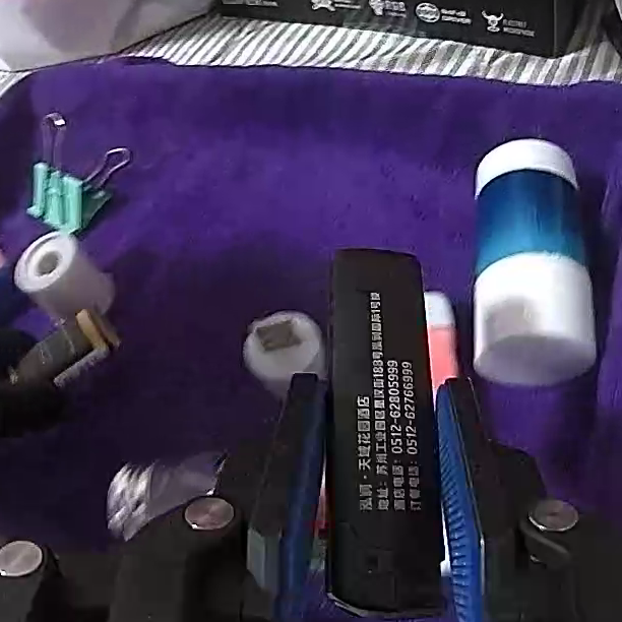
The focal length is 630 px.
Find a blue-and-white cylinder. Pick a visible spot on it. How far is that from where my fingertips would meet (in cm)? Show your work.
Where the fingertips would meet: pixel (386, 407), depth ~ 12.9 cm
Blue-and-white cylinder: pixel (529, 260), depth ~ 17.7 cm
Forward = object depth - fingertip depth = 17.7 - 12.9 = 4.8 cm
Right of the fingertips ~ 4.2 cm
Down from the fingertips ~ -2.9 cm
Distance = sqrt(forward**2 + right**2 + down**2) = sqrt(4.8**2 + 4.2**2 + (-2.9)**2) = 7.0 cm
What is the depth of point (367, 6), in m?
0.318
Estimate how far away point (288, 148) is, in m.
0.271
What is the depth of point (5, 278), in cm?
24.2
